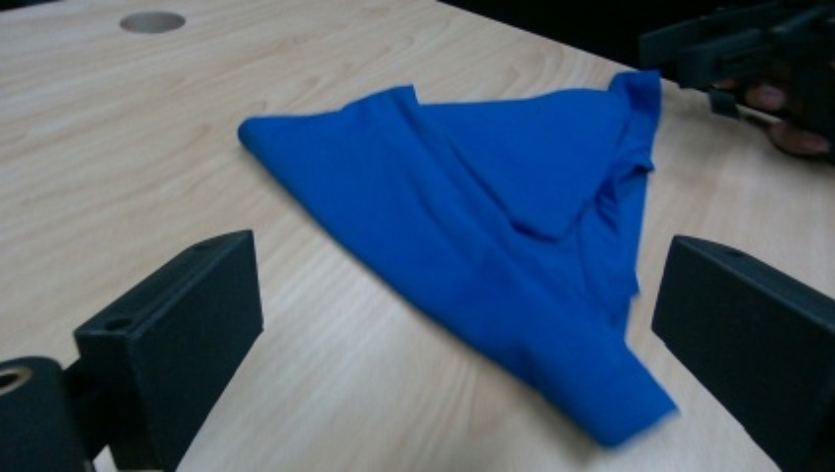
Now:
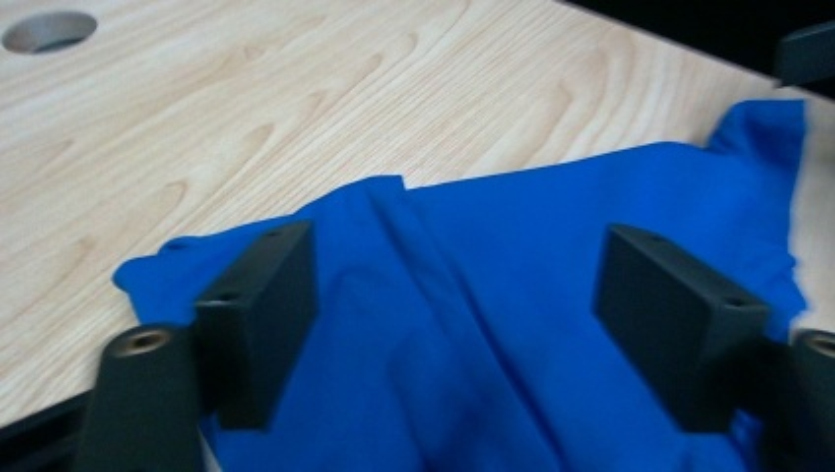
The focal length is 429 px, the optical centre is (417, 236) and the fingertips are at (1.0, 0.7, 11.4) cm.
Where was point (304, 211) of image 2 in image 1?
[348, 107]
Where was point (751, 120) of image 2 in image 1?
[628, 83]
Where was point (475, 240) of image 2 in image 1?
[458, 127]
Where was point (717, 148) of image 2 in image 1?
[609, 93]
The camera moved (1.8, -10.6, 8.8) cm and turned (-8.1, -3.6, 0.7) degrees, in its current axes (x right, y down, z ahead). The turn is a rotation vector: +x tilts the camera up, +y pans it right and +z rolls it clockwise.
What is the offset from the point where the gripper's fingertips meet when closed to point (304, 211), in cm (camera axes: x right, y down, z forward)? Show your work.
Same point in image 1: (348, 107)
Lens distortion: small
With the camera's turn undone = (348, 107) rotated by (8.1, 3.6, -0.7) degrees = (370, 40)
Shift in y = 40 − 211 = -171 px
Pixels from centre = 40 − 236 = -196 px
Depth = (focal length × move down − pixels from centre × move ahead) / shift = (429 × (-10.6) − (-196) × 8.8) / (-171) = (-4547.4 − (-1724.8)) / (-171) = -2822.6 / (-171) = 16.5 cm
Right of the camera = (x − centre x) × depth / focal length = (304 − 417) × 16.5 / 429 = -4.3 cm
Down from the camera = (y − centre y) × depth / focal length = (211 − 236) × 16.5 / 429 = -1.0 cm
Offset = (right, down, depth) − fingertips = (-4.3, -1.0, 16.5) − (1.0, 0.7, 11.4) = (-5.3, -1.7, 5.1) cm
Between the fingers? no
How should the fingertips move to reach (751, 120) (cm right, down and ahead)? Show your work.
Same point in image 1: (628, 83)
Lens distortion: small
With the camera's turn undone = (628, 83) rotated by (8.1, 3.6, -0.7) degrees = (676, 0)
Shift in y = 0 − 120 = -120 px
Pixels from centre = 0 − 236 = -236 px
Depth = (focal length × move down − pixels from centre × move ahead) / shift = (429 × (-10.6) − (-236) × 8.8) / (-120) = (-4547.4 − (-2076.8)) / (-120) = -2470.6 / (-120) = 20.6 cm
Right of the camera ≈ 16.2 cm
Down from the camera ≈ -5.6 cm
Offset = (right, down, depth) − fingertips = (16.2, -5.6, 20.6) − (1.0, 0.7, 11.4) = (15.2, -6.3, 9.2) cm
Between the fingers? no
